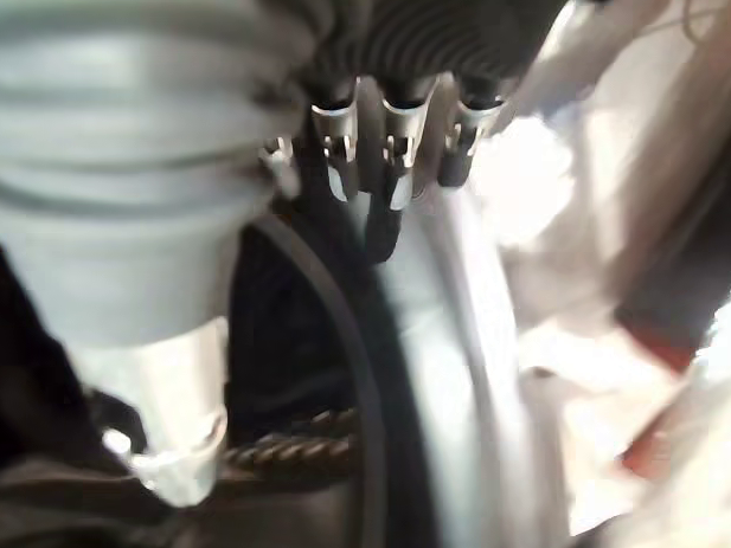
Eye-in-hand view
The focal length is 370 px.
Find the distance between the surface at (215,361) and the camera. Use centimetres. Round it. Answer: 8 centimeters
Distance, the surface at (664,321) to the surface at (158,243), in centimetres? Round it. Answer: 22 centimeters
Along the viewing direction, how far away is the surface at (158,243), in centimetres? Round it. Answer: 6 centimeters
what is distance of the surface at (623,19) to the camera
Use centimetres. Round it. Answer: 18 centimeters
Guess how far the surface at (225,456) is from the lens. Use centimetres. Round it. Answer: 16 centimeters
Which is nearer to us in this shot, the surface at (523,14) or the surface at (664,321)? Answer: the surface at (523,14)
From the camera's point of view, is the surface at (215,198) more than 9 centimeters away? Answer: nope
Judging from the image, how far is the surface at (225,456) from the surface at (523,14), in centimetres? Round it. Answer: 18 centimeters
